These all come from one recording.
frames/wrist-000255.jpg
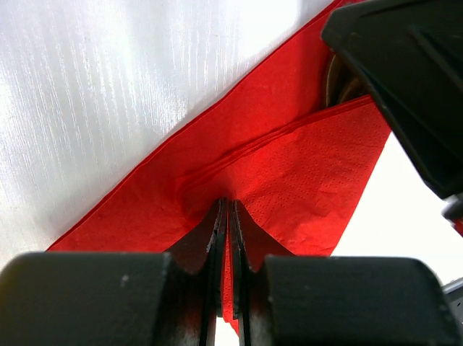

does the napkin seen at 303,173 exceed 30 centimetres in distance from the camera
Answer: No.
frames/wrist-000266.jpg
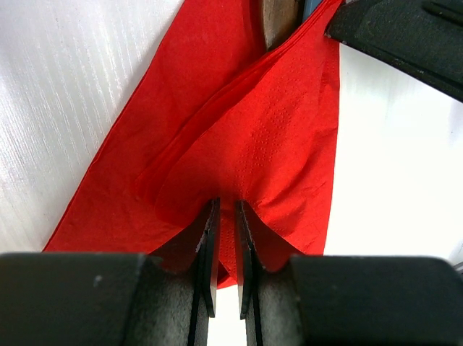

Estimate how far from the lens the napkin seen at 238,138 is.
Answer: 13.2 centimetres.
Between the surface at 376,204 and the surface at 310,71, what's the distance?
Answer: 12.6 centimetres.
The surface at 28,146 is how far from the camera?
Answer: 10.7 centimetres.
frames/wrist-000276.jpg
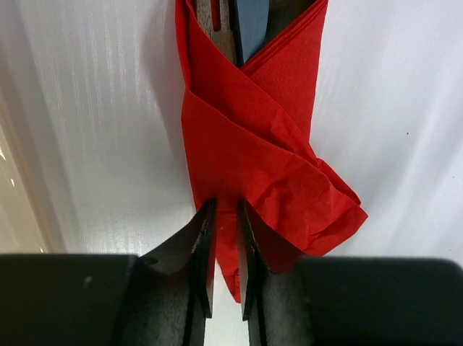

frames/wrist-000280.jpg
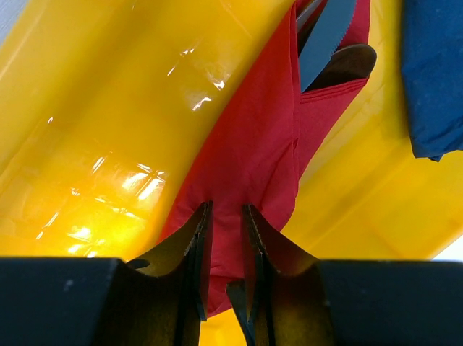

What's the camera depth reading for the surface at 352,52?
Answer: 13.0 centimetres.
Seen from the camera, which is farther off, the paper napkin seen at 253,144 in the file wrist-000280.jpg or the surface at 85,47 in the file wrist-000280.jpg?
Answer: The paper napkin seen at 253,144 in the file wrist-000280.jpg.
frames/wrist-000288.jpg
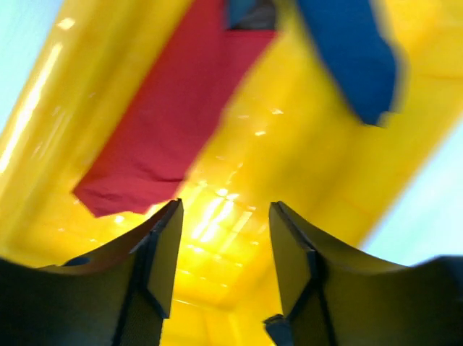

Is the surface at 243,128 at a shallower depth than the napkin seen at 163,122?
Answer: No.
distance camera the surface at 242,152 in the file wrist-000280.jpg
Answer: 13.9 centimetres.
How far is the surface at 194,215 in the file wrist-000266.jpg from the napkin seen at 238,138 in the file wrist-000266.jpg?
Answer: 4.3 centimetres.
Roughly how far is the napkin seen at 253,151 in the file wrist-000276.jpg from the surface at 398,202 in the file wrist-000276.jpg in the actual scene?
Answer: 17.9 centimetres.
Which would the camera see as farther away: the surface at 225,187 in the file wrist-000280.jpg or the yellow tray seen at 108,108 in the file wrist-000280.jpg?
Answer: The surface at 225,187 in the file wrist-000280.jpg.
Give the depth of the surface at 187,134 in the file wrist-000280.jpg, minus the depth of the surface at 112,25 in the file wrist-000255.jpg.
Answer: 4.6 centimetres.
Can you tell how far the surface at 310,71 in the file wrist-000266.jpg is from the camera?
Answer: 13.2 centimetres.
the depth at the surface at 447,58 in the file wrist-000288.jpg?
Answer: 22.4 centimetres.
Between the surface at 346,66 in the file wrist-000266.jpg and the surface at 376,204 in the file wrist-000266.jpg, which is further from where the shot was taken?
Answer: The surface at 376,204 in the file wrist-000266.jpg.
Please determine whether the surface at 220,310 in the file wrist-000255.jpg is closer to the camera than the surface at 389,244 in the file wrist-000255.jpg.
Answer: Yes.
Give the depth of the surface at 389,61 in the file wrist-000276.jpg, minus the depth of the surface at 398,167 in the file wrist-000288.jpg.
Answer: -5.7 centimetres.
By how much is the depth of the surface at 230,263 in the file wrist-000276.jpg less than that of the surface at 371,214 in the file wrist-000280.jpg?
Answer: 4.2 centimetres.
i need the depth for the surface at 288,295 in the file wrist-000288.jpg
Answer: 11.2 centimetres.
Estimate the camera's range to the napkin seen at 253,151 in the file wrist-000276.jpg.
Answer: 13.1 centimetres.
